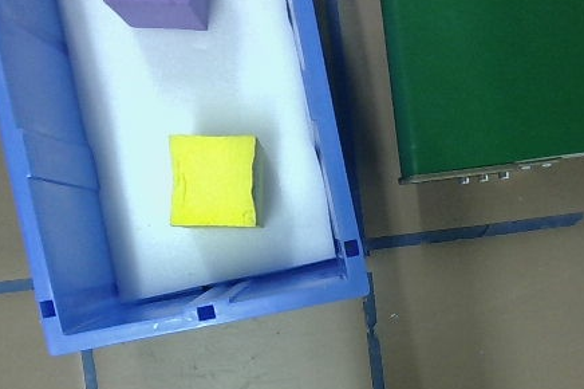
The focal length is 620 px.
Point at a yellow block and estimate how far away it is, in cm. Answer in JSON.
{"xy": [213, 165], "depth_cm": 43.9}
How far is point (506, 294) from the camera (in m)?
0.517
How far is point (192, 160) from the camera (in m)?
0.439
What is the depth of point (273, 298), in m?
0.381
